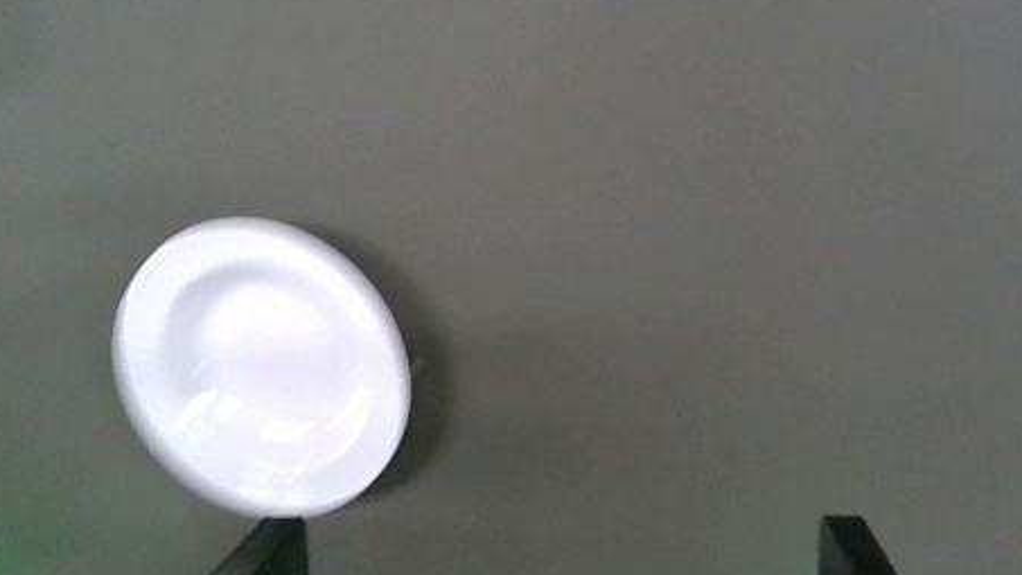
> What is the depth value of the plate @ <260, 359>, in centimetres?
63.6
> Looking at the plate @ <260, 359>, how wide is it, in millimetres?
220
